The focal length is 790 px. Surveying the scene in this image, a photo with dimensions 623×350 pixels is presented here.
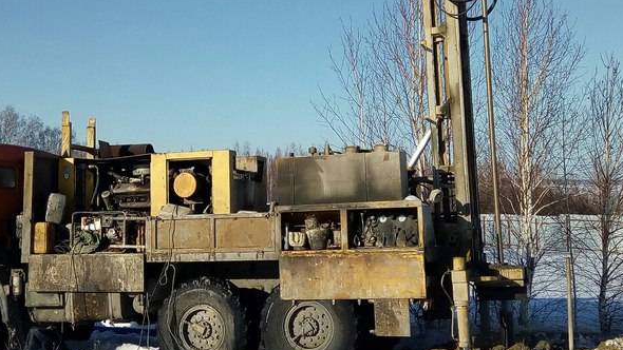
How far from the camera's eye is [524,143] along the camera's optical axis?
14.3 m

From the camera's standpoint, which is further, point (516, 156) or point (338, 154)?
point (516, 156)

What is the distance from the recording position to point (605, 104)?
514 inches

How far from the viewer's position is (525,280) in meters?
10.6

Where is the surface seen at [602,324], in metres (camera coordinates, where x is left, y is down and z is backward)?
(-4.62, 2.35, -12.95)

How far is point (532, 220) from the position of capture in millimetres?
13593

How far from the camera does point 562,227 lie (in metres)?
12.9

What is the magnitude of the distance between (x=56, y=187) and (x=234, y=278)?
3.09 meters

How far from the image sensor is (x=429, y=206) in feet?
32.7

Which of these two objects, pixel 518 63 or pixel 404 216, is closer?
pixel 404 216

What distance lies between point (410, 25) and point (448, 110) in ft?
18.0

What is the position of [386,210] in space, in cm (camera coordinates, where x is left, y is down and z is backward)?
(-93, 43, -992)

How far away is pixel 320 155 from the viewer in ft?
33.0

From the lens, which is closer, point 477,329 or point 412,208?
point 412,208

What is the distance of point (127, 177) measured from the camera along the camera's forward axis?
38.4ft

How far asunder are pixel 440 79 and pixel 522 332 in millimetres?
4119

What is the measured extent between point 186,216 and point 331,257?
2.08 m

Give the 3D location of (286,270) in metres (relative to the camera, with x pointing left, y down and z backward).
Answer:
(0.31, 1.17, -9.95)

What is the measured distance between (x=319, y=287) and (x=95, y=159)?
13.4 ft

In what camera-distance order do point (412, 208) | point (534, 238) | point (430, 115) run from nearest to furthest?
point (412, 208)
point (430, 115)
point (534, 238)

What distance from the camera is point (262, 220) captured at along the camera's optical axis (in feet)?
33.6

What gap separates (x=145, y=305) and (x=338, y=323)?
2.73 meters

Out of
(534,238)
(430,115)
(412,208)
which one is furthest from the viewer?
(534,238)
